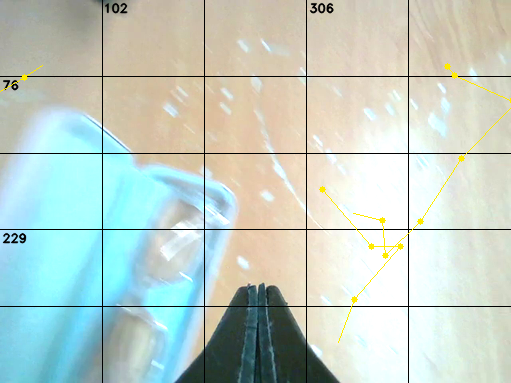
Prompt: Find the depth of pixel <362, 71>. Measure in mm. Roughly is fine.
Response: 248

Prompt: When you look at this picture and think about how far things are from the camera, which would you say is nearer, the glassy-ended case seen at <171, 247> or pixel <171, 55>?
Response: glassy-ended case seen at <171, 247>

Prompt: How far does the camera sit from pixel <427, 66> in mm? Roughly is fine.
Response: 253

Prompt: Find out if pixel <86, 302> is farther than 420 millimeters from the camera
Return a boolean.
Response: False

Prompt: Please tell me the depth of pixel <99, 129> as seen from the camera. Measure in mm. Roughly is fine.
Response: 223

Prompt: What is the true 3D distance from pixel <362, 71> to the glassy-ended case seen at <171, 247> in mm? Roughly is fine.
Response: 198

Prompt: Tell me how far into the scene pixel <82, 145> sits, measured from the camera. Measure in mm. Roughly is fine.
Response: 219

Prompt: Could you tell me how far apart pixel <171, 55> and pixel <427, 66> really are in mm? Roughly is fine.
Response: 206

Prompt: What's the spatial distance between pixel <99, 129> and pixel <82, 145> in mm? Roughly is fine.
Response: 17

